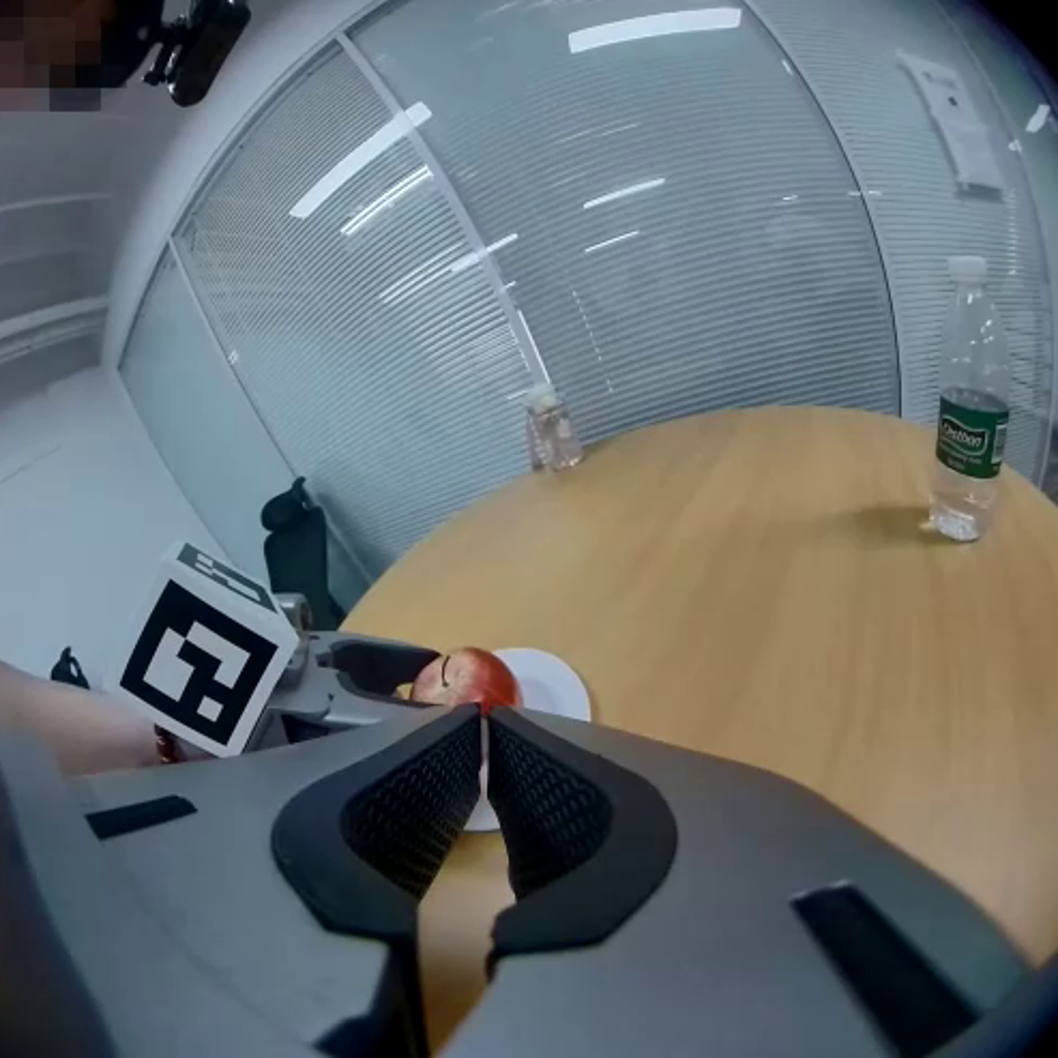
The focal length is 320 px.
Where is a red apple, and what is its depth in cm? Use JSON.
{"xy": [471, 674], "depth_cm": 19.5}
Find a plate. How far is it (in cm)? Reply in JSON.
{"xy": [548, 679], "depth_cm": 24.1}
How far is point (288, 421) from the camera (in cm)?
108.8
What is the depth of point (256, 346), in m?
0.948
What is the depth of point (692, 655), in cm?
20.7
